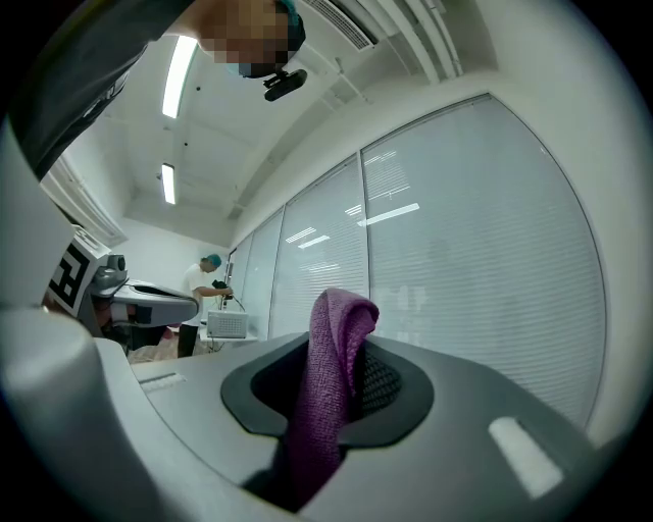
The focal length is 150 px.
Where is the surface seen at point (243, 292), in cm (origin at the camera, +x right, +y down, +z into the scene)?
(-140.4, 55.9, 234.5)

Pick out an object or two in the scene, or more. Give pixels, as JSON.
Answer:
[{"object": "bystander", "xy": [207, 290]}]

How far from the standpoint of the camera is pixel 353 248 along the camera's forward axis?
3.085ft

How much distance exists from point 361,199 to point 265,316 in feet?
4.954

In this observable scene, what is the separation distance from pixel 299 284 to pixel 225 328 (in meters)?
1.034

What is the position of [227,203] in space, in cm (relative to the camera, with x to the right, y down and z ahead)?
(-254.5, -139.1, 336.7)

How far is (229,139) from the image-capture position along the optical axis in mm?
1744

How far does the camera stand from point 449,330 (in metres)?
0.493

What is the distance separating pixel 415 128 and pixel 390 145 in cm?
20.7

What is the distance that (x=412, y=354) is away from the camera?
2.64 inches

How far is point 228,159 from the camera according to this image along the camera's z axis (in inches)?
83.66

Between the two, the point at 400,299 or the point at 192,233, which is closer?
the point at 400,299

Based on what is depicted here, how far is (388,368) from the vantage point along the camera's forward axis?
63 millimetres

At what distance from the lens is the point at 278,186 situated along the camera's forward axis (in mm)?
2109

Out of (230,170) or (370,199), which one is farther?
(230,170)

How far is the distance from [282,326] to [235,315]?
24.37 inches

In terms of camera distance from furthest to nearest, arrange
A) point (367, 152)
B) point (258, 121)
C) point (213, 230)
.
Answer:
point (213, 230) → point (258, 121) → point (367, 152)

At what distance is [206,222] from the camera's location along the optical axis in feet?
11.729
